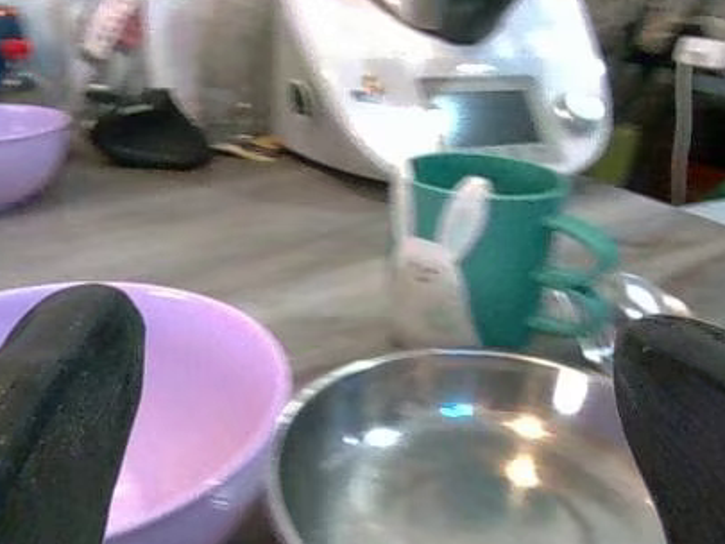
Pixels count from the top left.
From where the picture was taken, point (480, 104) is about 61.2 centimetres away.
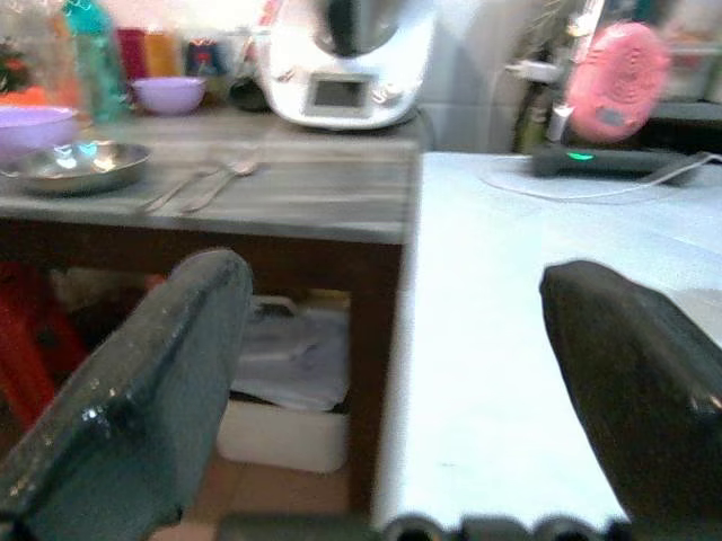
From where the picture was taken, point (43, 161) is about 56.6 centimetres away.
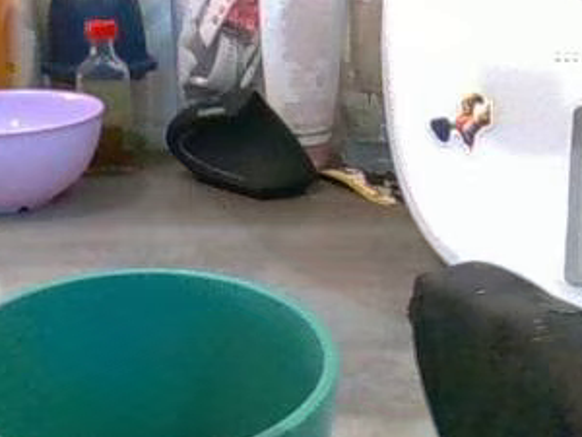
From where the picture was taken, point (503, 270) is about 9.2 centimetres away.
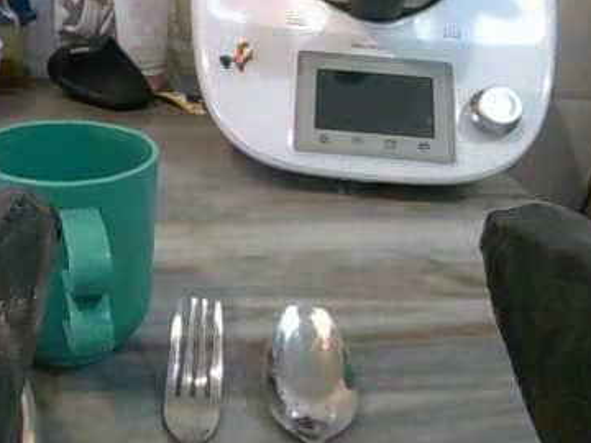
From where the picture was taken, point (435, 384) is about 31.1 centimetres away.
